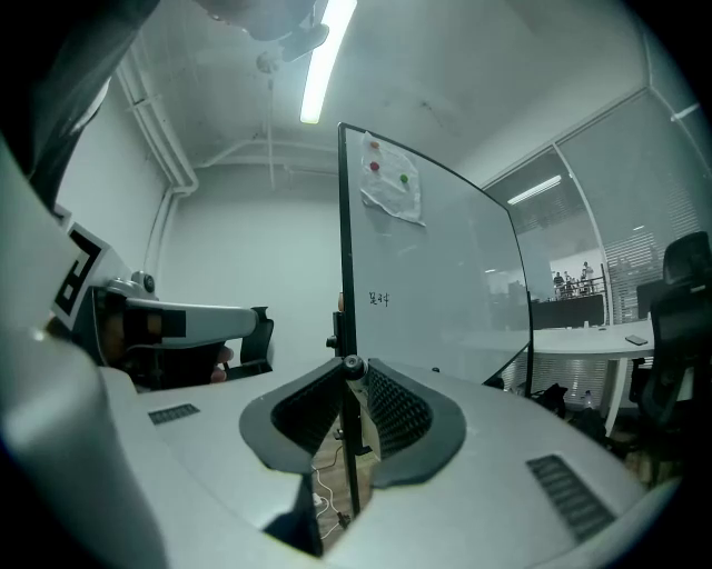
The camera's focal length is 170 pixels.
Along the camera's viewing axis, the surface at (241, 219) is 2.022 metres out.
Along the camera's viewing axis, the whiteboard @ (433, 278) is 0.428 metres out.
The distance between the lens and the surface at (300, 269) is 2.220 metres.
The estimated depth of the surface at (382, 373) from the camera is 0.090 metres.
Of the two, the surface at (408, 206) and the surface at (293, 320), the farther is the surface at (293, 320).
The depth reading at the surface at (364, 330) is 0.322 metres.
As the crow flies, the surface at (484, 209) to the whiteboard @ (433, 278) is 0.614 metres.
